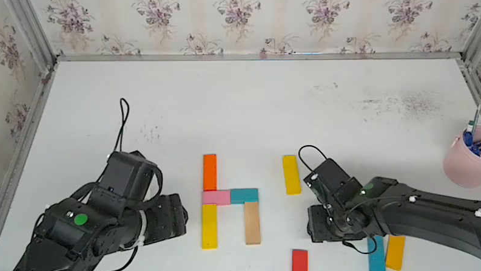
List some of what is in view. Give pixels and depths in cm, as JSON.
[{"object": "natural wood block", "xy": [253, 215], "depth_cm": 92.5}, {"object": "yellow block left group", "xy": [210, 212], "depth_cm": 93.3}, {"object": "pink block", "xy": [208, 195], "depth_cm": 96.8}, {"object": "red block", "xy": [299, 257], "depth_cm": 86.9}]
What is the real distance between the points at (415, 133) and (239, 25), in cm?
53.3
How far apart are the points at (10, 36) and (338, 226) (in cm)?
89.5
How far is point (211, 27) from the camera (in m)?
1.198
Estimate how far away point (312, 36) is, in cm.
123.1
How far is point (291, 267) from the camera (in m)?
0.861
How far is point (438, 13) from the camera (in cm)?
118.3
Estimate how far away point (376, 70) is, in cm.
121.8
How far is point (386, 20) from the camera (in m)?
1.198
